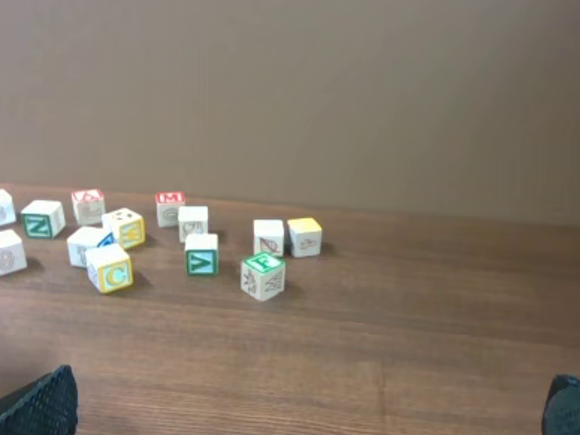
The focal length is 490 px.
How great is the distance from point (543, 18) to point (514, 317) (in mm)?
338

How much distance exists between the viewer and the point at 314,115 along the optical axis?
0.59m

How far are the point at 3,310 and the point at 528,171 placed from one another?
59.3 cm

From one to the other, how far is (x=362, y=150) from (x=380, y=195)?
0.07m

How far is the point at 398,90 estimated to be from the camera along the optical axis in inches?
22.62

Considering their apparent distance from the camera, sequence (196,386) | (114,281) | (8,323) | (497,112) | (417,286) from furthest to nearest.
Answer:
(497,112), (417,286), (114,281), (8,323), (196,386)

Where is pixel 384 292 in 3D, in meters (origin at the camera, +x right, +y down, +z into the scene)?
(0.092, 0.072, 0.463)

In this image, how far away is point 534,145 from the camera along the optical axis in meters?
0.59

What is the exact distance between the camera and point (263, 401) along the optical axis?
33.4 cm

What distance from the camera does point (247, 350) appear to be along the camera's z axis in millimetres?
379

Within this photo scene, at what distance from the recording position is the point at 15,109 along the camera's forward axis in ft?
2.01

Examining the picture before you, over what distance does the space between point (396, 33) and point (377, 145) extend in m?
0.13

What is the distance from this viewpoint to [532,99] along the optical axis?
0.57 metres

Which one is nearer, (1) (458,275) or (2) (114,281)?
(2) (114,281)

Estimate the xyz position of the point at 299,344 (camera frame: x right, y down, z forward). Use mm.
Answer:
(8, 102, 389)

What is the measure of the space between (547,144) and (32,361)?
59.3 cm

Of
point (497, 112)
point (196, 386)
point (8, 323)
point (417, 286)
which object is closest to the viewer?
point (196, 386)

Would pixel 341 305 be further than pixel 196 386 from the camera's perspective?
Yes

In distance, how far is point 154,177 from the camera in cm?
64.0

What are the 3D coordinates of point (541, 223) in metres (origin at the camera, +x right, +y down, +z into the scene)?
(0.338, 0.008, 0.633)

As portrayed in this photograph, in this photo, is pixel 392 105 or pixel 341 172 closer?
pixel 392 105

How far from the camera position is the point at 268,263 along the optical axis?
439mm

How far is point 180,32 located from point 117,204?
0.721ft
